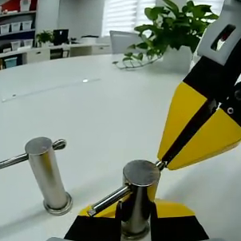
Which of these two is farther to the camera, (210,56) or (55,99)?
(55,99)

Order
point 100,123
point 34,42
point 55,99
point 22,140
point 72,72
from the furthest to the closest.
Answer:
point 34,42 → point 72,72 → point 55,99 → point 100,123 → point 22,140

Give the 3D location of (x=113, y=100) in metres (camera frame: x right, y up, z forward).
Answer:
(-0.014, 0.042, 0.349)

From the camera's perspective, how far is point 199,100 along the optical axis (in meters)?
0.088

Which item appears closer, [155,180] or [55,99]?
[155,180]

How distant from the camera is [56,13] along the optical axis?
4.168 meters

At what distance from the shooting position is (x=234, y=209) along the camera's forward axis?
0.119 meters

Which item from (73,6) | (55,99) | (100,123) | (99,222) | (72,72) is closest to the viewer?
(99,222)

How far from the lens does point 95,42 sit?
11.071 feet

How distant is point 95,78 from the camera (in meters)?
0.504

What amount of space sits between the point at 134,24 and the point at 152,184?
141.66 inches

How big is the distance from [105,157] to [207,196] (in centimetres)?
11.9

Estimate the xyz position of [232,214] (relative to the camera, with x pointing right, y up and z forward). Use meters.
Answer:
(0.103, -0.088, 0.114)

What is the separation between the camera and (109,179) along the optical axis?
0.160 m

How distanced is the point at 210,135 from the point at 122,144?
0.464ft

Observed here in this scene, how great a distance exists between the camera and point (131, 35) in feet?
4.159

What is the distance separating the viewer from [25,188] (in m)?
0.137

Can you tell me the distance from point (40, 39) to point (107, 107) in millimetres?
3143

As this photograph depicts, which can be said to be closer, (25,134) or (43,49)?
(25,134)

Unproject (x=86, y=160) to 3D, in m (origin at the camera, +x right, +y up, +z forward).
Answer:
(-0.038, -0.044, 0.182)

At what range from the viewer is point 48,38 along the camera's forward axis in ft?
8.816

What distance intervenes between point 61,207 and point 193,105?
124mm

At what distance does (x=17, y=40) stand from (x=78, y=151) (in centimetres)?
505.8
